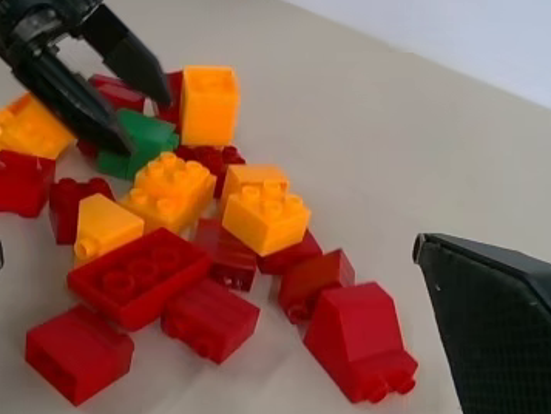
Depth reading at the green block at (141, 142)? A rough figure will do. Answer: 34 cm
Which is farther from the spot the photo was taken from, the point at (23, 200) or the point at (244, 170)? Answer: The point at (244, 170)
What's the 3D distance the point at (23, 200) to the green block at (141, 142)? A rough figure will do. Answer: 8 cm
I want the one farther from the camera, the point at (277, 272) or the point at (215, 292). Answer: The point at (277, 272)
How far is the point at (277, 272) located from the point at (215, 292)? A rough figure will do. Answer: 5 cm
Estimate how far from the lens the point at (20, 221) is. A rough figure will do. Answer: 29 cm
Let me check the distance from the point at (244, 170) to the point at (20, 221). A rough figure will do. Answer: 12 cm
